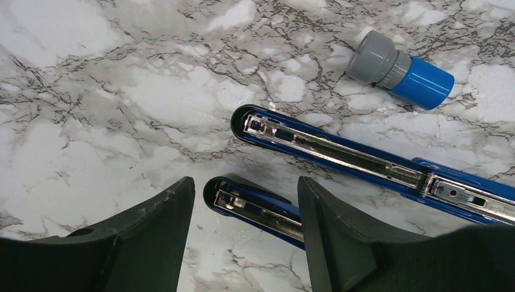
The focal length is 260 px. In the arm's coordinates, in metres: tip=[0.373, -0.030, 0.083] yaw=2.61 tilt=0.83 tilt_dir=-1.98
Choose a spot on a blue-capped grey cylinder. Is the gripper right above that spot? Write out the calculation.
Blue-capped grey cylinder: at (413, 80)
Spot straight below the gripper: (261, 168)
Error right in the picture ≈ 0.105 m
Error up in the picture ≈ 0.063 m
Picture right, in the arm's axes = (cos(yaw), sin(yaw)) = (cos(2.61), sin(2.61)) = (-0.862, 0.507)
Picture up, in the arm's axes = (-sin(yaw), cos(yaw)) = (-0.507, -0.862)
Move = error right · picture right + error up · picture up = 0.105 · (-0.862, 0.507) + 0.063 · (-0.507, -0.862) = (-0.122, -0.001) m
New position = tip + move = (0.373, -0.030) + (-0.122, -0.001) = (0.251, -0.031) m
Length of the move = √((-0.122)² + (-0.001)²) = 0.122 m
Lined up (within 0.02 m)? 0.122 ≥ 0.02, so no
